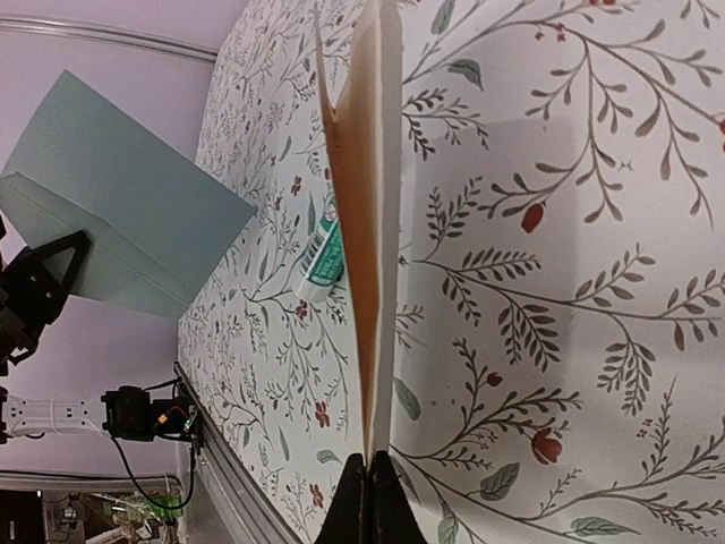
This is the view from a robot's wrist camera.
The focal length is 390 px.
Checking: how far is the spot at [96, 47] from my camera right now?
25.3 inches.
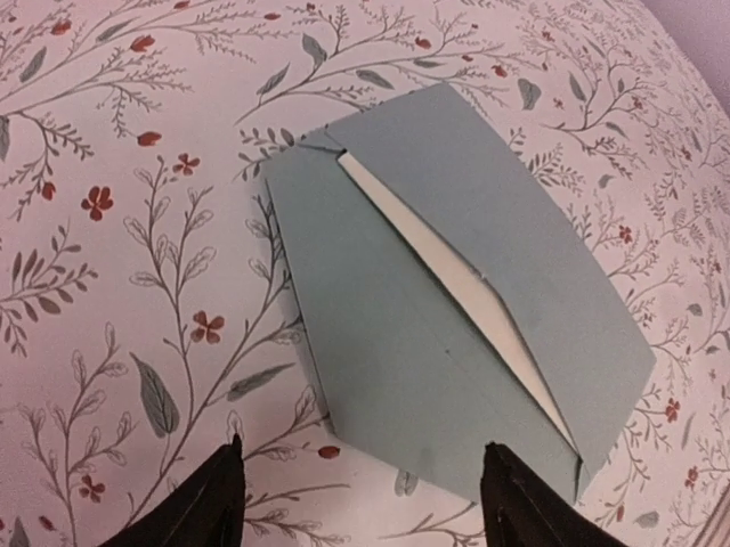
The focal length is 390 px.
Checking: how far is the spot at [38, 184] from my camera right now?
5.6 inches.
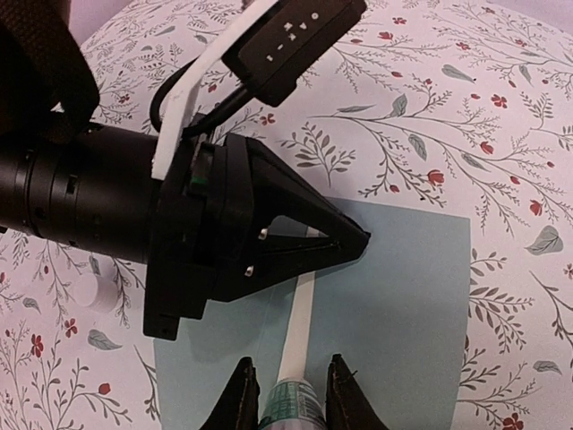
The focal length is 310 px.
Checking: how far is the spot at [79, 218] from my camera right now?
3.8 inches.
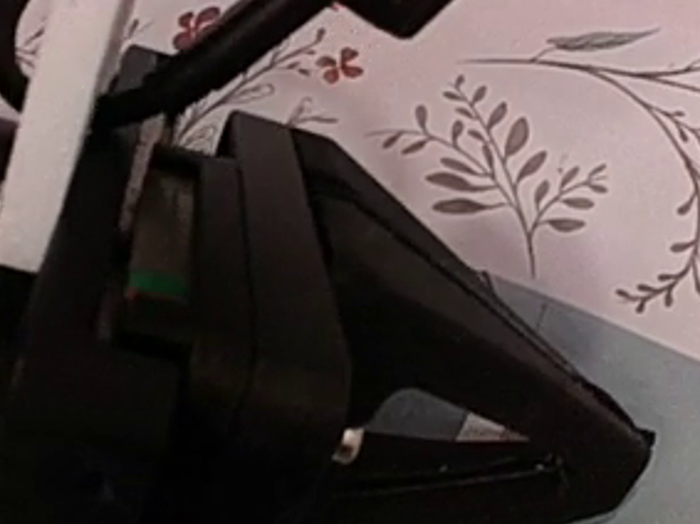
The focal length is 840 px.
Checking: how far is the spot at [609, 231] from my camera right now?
6.9 inches.
